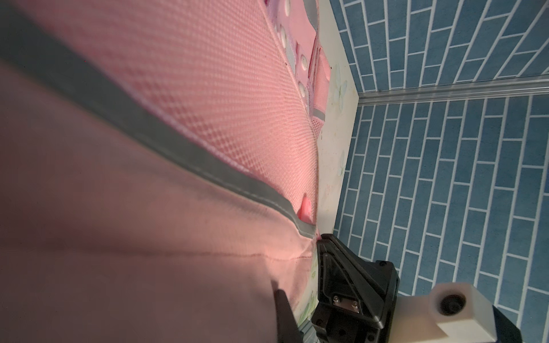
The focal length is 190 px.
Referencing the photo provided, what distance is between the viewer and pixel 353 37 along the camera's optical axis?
0.498 m

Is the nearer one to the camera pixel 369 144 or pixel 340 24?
pixel 340 24

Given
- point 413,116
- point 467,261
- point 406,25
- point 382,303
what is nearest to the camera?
point 382,303

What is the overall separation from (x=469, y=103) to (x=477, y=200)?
273 mm

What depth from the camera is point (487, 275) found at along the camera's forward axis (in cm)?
51.8

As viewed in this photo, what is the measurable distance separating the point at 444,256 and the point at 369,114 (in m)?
0.499

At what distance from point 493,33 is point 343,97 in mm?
308

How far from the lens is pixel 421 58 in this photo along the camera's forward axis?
0.518 metres

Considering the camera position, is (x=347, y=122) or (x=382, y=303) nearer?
(x=382, y=303)

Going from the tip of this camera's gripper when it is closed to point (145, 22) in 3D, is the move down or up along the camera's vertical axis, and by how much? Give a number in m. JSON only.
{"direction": "up", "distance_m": 0.090}

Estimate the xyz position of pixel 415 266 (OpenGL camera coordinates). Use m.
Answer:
(0.469, -0.232, -0.602)

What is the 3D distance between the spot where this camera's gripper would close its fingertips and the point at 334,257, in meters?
0.121

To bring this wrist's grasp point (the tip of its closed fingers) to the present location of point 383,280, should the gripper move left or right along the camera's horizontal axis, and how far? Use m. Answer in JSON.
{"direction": "right", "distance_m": 0.122}

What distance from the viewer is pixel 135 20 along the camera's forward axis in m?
0.048

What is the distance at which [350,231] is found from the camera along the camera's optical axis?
2.355 ft

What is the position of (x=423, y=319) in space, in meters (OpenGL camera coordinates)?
(0.139, -0.109, -0.170)

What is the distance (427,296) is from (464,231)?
0.559 metres

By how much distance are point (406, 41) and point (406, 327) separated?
1.945 ft

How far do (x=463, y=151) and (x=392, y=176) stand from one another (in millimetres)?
189

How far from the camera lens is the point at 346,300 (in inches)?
7.91

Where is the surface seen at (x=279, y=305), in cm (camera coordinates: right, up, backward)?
(0.5, -4.6, -8.0)

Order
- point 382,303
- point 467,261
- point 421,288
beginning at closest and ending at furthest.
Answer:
1. point 382,303
2. point 467,261
3. point 421,288

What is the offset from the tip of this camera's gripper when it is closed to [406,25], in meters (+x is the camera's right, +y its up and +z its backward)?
(0.319, 0.396, -0.344)

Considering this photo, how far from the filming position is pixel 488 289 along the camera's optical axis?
1.683 ft

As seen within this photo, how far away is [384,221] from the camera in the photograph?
0.663 meters

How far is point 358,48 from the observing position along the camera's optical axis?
0.531 m
